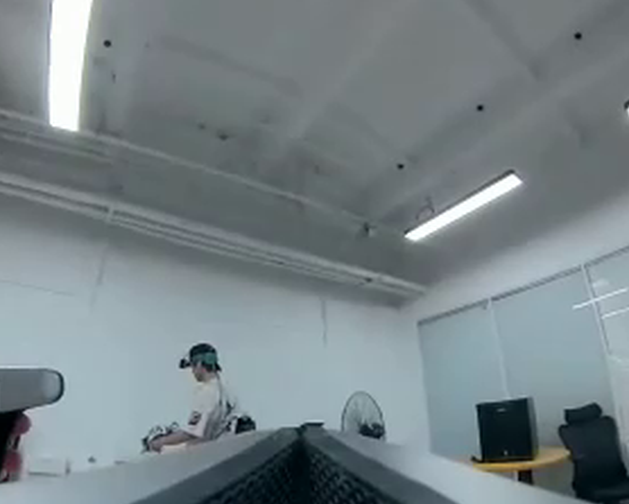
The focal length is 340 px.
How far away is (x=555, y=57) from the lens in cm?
240.5

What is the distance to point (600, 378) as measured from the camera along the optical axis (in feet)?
8.084

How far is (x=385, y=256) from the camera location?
15.357 ft

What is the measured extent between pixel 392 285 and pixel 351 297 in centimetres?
53.8

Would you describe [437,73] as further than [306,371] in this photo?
No

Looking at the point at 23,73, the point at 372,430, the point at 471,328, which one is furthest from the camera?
the point at 471,328

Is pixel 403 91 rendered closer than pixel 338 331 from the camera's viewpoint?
Yes

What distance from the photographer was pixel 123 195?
3.031m

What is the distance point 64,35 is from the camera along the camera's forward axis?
129.9 cm

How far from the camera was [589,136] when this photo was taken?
3.046 m

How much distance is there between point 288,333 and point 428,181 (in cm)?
225.6

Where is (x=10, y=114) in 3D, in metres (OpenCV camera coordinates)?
(-2.054, -0.969, 1.767)

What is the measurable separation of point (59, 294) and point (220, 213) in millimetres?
1763

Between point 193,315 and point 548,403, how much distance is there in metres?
3.581

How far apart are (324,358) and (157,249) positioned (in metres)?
2.112

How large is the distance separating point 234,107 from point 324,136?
3.099ft

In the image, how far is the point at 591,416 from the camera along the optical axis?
7.688ft

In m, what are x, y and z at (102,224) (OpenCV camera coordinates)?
(-1.989, -0.274, 2.898)

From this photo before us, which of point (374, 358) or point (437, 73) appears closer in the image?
point (437, 73)

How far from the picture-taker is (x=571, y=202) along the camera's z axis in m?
3.134

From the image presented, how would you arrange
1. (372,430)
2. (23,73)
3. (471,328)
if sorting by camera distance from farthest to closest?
(471,328), (372,430), (23,73)

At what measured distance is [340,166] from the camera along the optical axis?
3761 millimetres

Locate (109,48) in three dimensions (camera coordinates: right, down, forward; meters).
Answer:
(-1.644, -1.673, 2.299)
